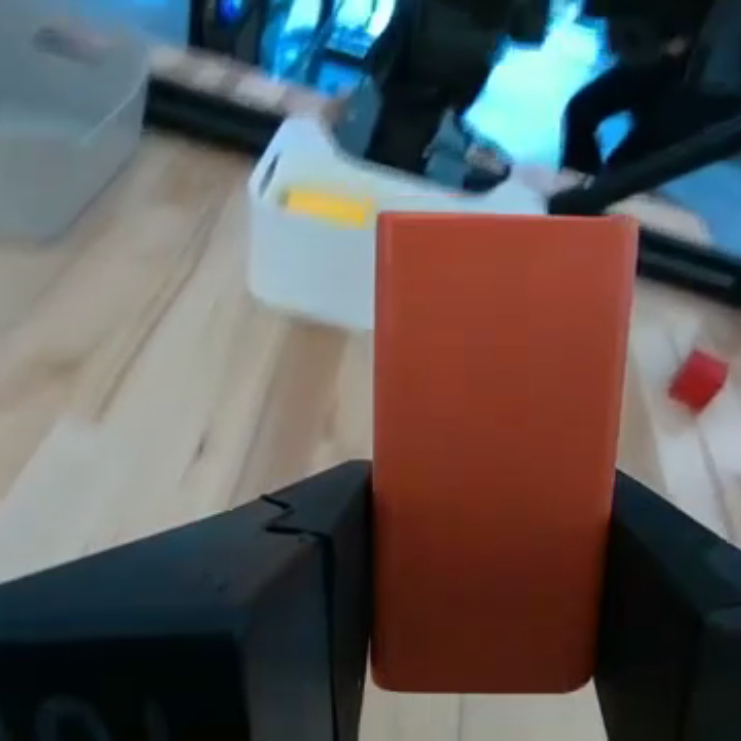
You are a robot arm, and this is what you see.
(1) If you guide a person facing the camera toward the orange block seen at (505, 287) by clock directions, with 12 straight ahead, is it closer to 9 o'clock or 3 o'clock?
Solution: 9 o'clock
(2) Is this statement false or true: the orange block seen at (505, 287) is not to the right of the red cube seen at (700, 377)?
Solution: True
